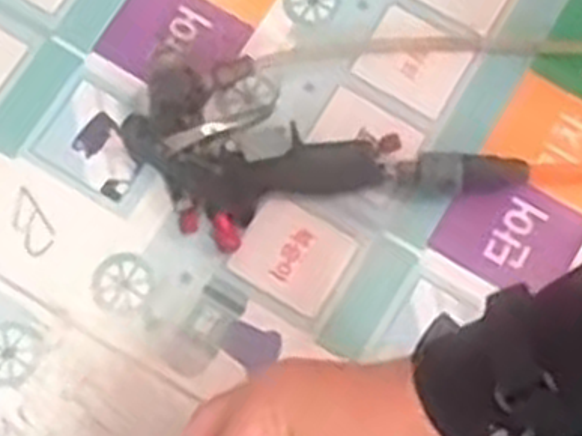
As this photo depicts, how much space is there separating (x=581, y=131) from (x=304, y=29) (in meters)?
0.198

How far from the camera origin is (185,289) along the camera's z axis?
2.465 feet

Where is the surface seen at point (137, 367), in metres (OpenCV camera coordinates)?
(-0.096, 0.093, 0.740)

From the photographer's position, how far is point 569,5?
0.815 meters

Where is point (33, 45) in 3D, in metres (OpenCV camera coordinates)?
(-0.174, -0.116, 0.792)

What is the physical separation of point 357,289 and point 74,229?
0.186m

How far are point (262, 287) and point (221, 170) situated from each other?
80mm

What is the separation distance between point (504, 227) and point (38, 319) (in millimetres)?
305

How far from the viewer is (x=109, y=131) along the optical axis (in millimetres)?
783

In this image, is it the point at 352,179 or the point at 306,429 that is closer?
the point at 306,429

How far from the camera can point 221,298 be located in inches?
29.52

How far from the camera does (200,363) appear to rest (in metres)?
0.742

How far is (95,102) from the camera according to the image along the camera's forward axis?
30.90 inches

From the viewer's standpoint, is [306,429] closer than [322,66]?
Yes

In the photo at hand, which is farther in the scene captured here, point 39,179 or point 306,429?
point 39,179

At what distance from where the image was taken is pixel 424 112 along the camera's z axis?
2.588 feet

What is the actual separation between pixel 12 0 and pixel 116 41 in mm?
76

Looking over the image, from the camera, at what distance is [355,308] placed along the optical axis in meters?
0.758

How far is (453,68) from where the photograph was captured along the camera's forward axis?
79.9 centimetres

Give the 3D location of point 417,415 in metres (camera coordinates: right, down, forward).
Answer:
(0.058, 0.091, 0.547)
